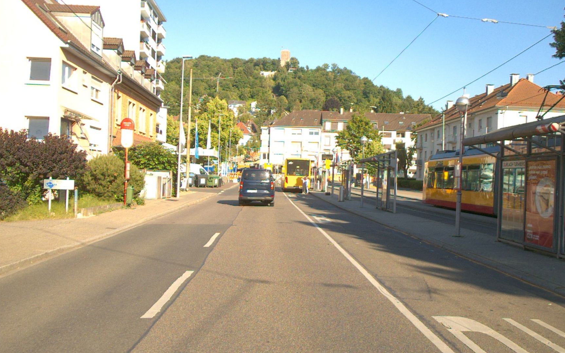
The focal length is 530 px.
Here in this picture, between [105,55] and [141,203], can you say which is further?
[105,55]

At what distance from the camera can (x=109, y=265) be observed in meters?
9.25

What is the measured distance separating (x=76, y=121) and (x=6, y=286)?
22.4m

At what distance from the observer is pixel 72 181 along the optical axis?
18140 mm

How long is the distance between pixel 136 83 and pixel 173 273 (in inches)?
1250

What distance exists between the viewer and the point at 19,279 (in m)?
8.05

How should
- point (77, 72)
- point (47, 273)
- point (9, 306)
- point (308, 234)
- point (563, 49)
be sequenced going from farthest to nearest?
point (77, 72)
point (563, 49)
point (308, 234)
point (47, 273)
point (9, 306)

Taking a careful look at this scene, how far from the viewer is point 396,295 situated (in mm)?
7150

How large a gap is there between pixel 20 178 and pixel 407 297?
16.5m

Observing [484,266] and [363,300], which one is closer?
[363,300]

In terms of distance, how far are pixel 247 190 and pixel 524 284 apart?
66.2 ft

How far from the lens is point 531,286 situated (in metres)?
8.15

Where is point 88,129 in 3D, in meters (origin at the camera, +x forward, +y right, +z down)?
(30.25, -11.13, -2.58)

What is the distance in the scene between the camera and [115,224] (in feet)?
54.2

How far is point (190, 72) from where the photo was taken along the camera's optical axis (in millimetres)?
45690

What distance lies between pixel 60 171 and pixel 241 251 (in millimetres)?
10134

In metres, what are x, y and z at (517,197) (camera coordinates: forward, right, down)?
(12.54, 5.60, 0.46)

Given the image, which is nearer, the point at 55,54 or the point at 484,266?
the point at 484,266

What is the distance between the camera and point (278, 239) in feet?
44.4

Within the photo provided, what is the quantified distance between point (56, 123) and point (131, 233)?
45.4ft

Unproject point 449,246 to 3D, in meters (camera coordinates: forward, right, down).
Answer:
(12.56, 3.97, 1.60)

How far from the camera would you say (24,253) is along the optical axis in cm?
995

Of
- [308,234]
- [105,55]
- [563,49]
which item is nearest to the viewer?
[308,234]
